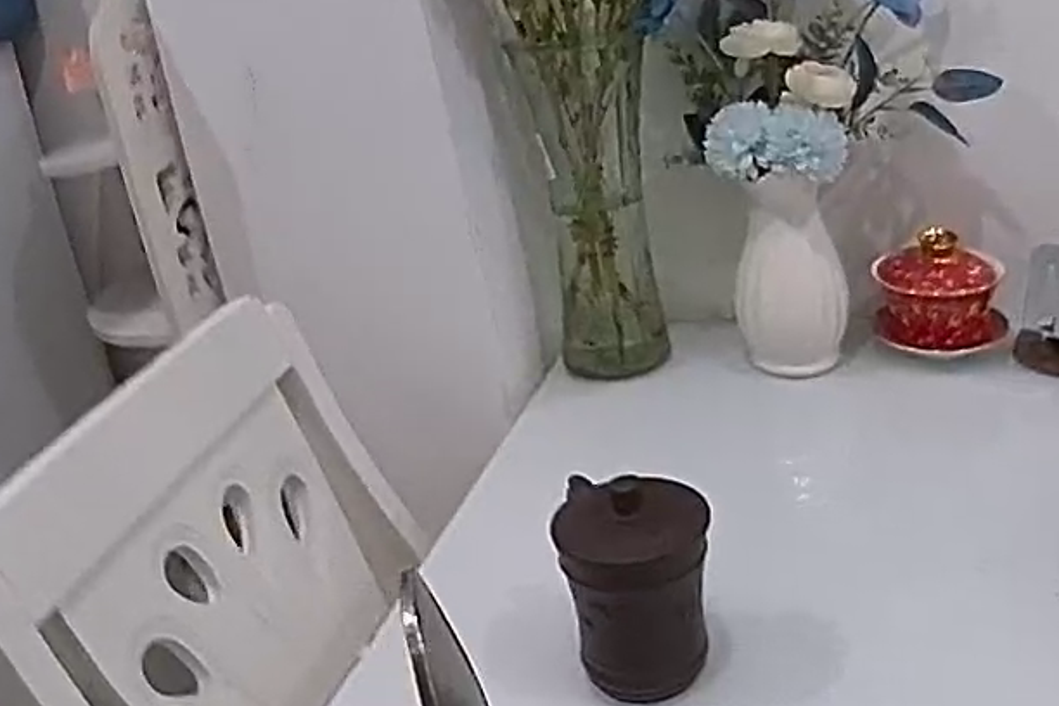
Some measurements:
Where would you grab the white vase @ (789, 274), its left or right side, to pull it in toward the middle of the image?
Left.
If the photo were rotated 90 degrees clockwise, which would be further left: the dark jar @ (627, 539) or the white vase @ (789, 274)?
The dark jar.
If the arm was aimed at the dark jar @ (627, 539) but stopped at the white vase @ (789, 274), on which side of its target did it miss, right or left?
Right.
